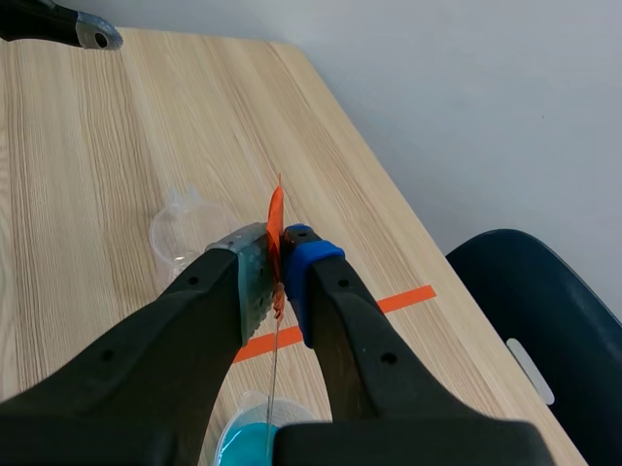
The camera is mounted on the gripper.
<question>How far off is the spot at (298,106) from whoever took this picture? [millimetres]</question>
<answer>741 millimetres</answer>
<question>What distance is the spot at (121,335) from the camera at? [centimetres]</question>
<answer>6.7 centimetres</answer>
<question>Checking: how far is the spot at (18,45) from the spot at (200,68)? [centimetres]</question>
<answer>27.9 centimetres</answer>
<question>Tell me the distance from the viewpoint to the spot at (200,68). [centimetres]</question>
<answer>71.3 centimetres</answer>
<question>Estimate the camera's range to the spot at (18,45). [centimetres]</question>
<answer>59.4 centimetres</answer>
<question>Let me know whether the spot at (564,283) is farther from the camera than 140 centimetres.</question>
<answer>no</answer>
